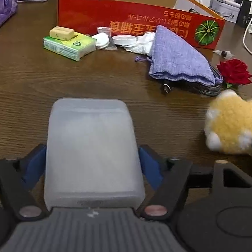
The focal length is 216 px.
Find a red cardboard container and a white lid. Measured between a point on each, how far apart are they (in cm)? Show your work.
Red cardboard container: pixel (123, 15), depth ≈ 34.7 cm
White lid: pixel (123, 40), depth ≈ 33.5 cm
Gap in the image plane ≈ 4.8 cm
Depth gap = 34.7 − 33.5 = 1.2 cm
Straight-line distance = √(gap in the image plane² + depth gap²) = √(4.8² + 1.2²) = 4.9 cm
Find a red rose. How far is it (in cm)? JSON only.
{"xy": [234, 73], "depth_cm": 27.9}
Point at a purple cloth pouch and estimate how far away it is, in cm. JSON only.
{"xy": [175, 56], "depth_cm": 27.5}
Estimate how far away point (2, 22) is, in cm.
37.8
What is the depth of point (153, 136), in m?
0.202
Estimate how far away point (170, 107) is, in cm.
24.0
